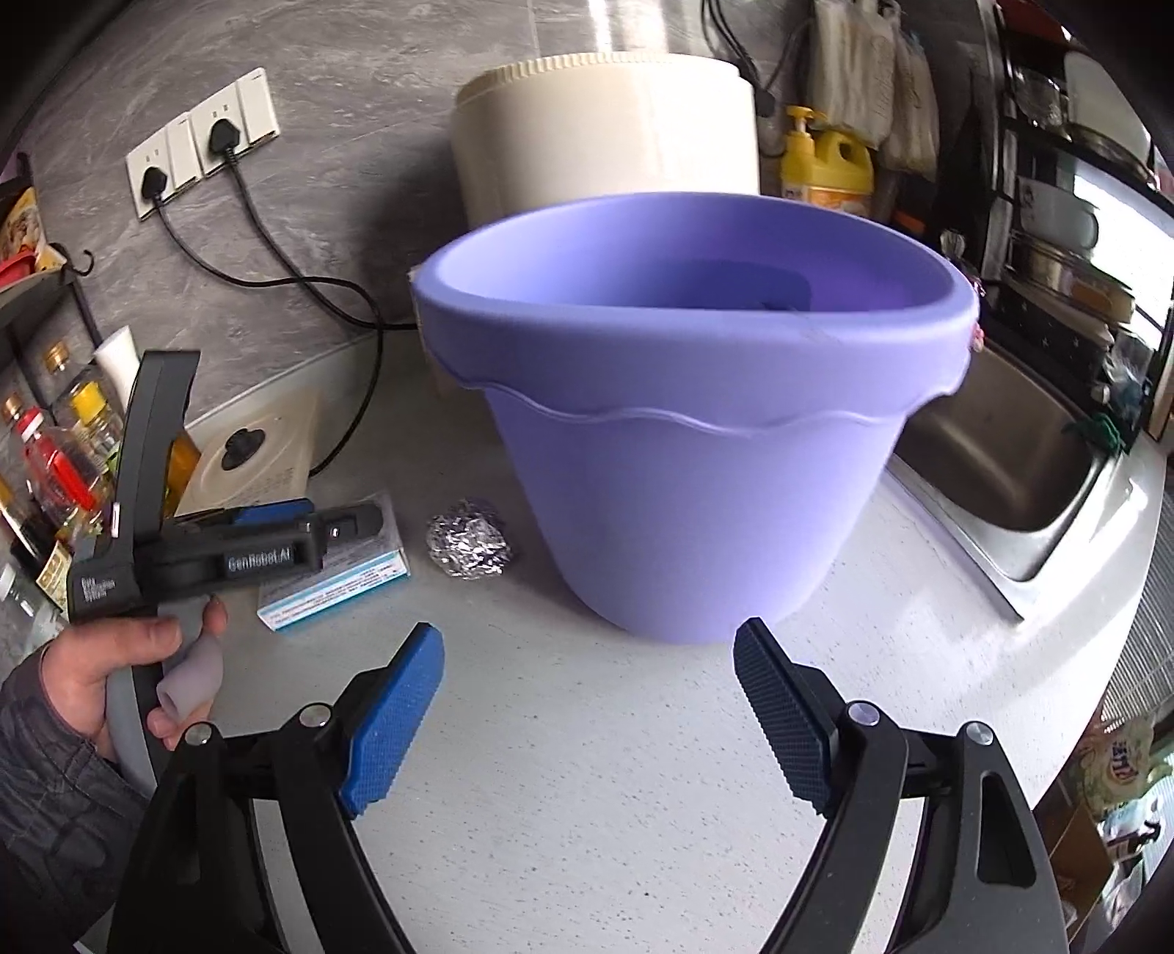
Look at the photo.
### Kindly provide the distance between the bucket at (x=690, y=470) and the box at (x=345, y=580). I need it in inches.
About 8.4 inches, straight-line.

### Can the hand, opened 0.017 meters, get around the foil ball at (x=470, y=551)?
No

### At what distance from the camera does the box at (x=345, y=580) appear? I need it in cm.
The depth is 22.8 centimeters.

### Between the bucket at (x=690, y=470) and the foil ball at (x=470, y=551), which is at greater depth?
That would be the foil ball.

